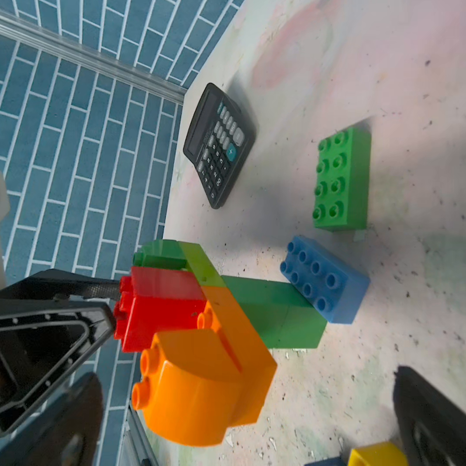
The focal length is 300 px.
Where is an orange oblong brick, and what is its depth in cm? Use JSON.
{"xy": [188, 392], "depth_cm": 11.4}
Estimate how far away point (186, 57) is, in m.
0.72
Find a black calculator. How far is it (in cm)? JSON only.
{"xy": [222, 133], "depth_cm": 41.8}
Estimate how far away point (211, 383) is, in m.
0.11
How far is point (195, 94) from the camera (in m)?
0.70
